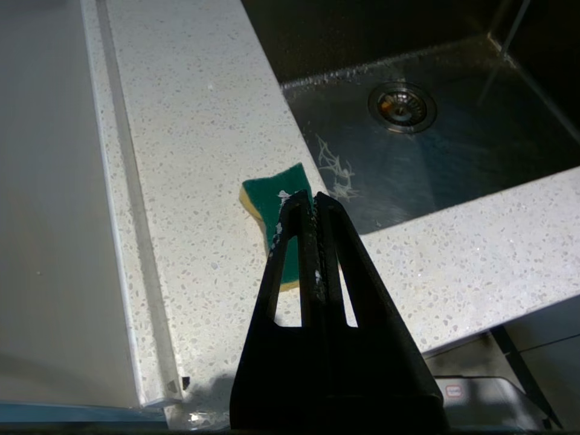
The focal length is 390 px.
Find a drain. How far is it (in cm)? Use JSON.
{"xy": [402, 107], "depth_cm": 65.5}
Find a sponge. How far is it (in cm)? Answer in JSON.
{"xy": [266, 192], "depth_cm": 31.2}
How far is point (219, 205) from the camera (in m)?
0.33
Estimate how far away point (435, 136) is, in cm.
62.5
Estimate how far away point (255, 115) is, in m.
0.38
